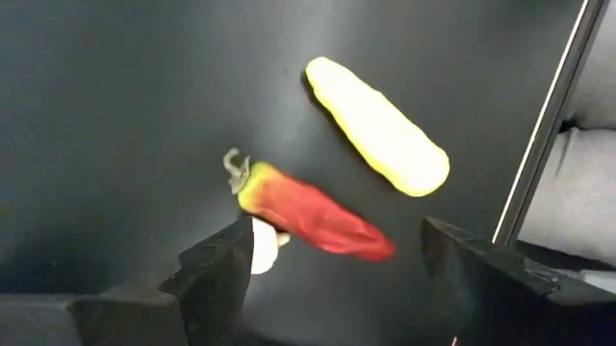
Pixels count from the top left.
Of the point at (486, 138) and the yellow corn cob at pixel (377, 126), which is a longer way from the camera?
The farther one is the point at (486, 138).
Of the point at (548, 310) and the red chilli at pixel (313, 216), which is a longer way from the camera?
The farther one is the red chilli at pixel (313, 216).
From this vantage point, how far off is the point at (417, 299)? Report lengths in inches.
That's 10.4 in.
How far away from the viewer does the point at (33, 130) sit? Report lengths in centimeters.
That's 19.4 cm.
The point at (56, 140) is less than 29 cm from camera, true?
yes
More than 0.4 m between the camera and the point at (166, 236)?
no
